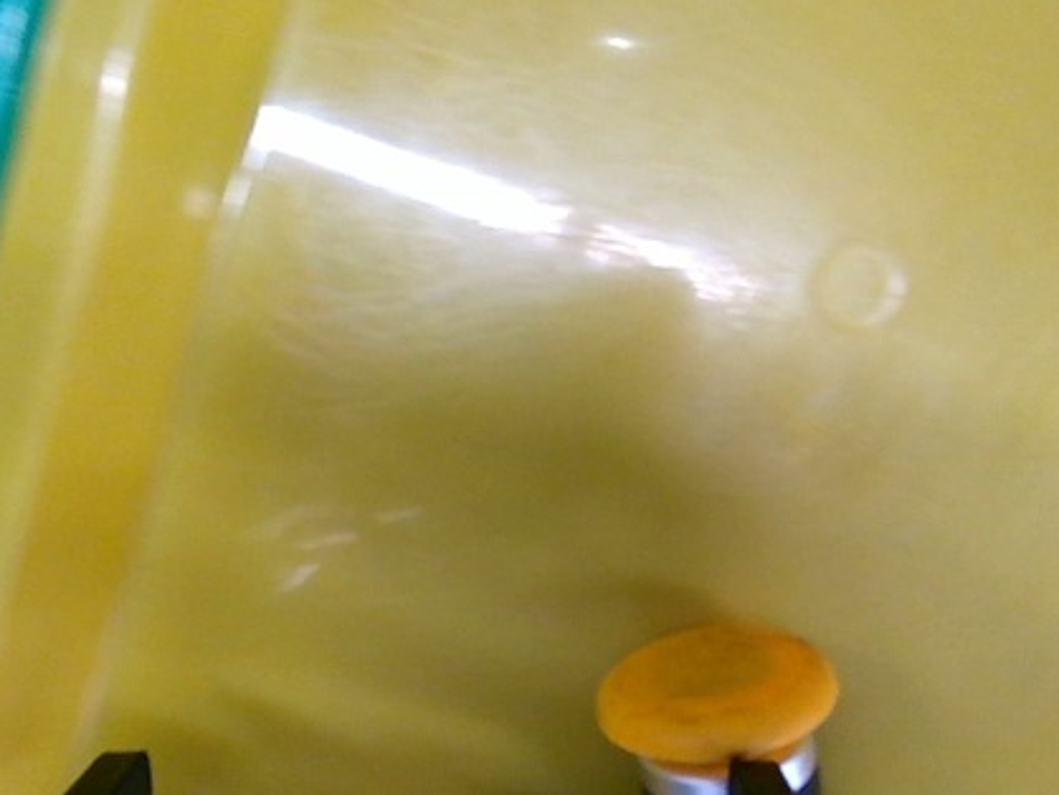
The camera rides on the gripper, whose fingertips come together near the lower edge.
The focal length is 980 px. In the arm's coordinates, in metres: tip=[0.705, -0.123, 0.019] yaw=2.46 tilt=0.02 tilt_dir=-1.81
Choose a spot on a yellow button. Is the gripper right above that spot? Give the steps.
Yellow button: pixel (723, 689)
Spot straight below the gripper: (455, 737)
Error right in the image ≈ 0.045 m
Error up in the image ≈ 0.017 m
Image right, in the arm's axes = (cos(yaw), sin(yaw)) = (cos(2.46), sin(2.46)) = (-0.777, 0.630)
Image up, in the arm's axes = (-sin(yaw), cos(yaw)) = (-0.630, -0.777)
Move = error right * image right + error up * image up = 0.045 * (-0.777, 0.630) + 0.017 * (-0.630, -0.777) = (-0.046, 0.015) m
New position = tip + move = (0.705, -0.123) + (-0.046, 0.015) = (0.659, -0.108) m
Distance to move = sqrt((-0.046)^2 + 0.015^2) = 0.048 m
Lined up (within 0.02 m)? 0.048 >= 0.02, so no
